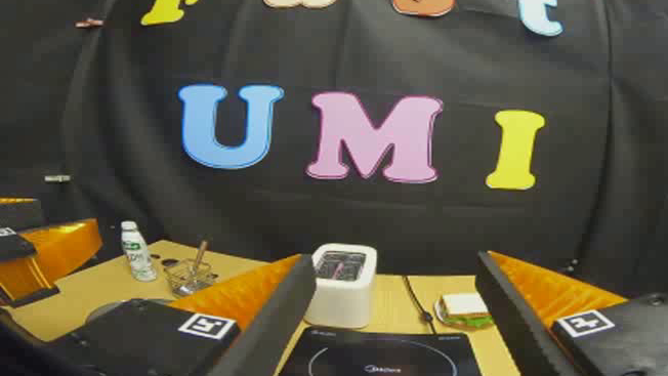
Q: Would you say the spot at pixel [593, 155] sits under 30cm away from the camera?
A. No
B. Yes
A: A.
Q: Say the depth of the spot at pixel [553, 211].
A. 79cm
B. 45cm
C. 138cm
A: A.
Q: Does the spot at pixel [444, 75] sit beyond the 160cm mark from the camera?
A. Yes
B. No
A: B.
